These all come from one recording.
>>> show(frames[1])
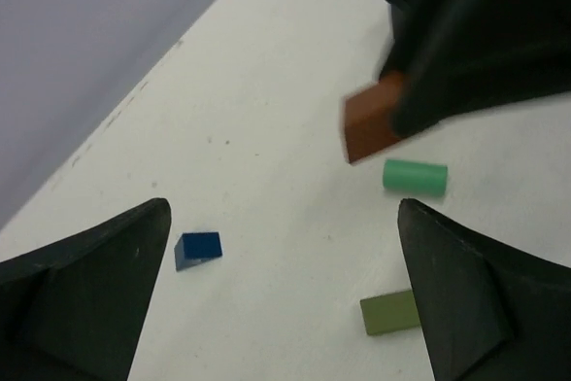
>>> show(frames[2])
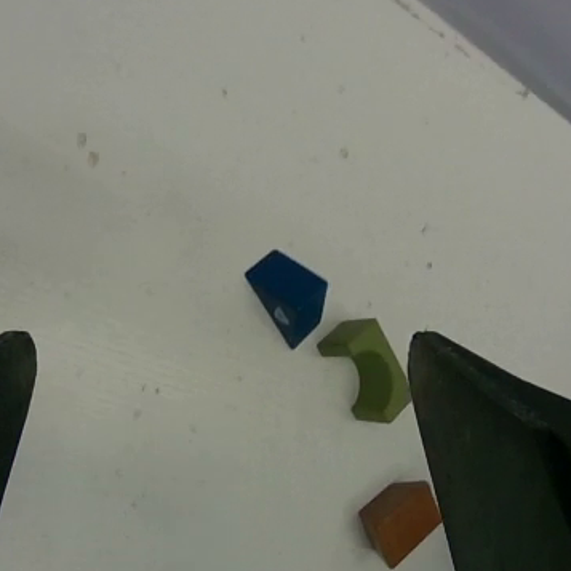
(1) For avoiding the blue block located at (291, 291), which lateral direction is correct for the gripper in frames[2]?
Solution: left
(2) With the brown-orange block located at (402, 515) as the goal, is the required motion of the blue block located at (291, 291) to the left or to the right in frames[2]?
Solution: right
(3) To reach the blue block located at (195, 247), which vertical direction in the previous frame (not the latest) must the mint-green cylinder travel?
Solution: down
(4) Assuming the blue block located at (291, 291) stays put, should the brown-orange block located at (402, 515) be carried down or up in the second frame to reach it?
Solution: up
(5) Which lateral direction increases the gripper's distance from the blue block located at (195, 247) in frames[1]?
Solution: right
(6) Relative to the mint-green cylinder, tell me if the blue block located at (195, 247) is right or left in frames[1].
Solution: left
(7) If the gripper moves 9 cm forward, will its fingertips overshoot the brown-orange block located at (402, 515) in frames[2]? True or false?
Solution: True
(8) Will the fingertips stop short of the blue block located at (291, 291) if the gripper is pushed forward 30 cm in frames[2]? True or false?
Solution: False
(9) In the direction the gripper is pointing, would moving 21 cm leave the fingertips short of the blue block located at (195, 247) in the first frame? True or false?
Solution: False
